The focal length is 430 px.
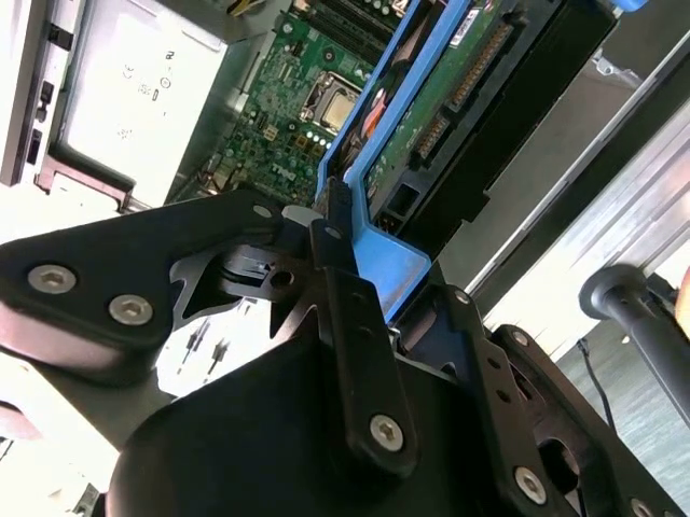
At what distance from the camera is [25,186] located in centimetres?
29.4

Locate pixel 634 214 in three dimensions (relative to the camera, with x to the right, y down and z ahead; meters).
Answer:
(0.335, -0.047, 0.488)

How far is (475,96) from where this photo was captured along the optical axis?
0.12 metres

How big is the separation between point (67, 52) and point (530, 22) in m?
0.26

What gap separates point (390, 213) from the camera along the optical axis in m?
0.14

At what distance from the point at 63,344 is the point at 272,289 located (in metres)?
0.05

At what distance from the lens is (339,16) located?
36.9 cm

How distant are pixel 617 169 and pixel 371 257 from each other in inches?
9.28

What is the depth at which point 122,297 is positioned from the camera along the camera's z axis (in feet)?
0.23

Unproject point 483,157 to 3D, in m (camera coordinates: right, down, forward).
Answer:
(0.041, -0.029, 0.126)

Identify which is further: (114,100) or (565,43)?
(114,100)

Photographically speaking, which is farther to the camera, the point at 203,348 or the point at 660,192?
the point at 203,348

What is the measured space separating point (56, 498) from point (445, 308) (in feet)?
7.64

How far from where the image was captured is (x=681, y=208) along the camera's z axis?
19.07 inches

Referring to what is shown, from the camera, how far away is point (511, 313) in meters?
0.56

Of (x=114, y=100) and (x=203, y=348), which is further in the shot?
(x=203, y=348)

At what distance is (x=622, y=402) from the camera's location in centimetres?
181.1

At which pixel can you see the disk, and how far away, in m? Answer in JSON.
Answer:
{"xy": [431, 113], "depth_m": 0.125}
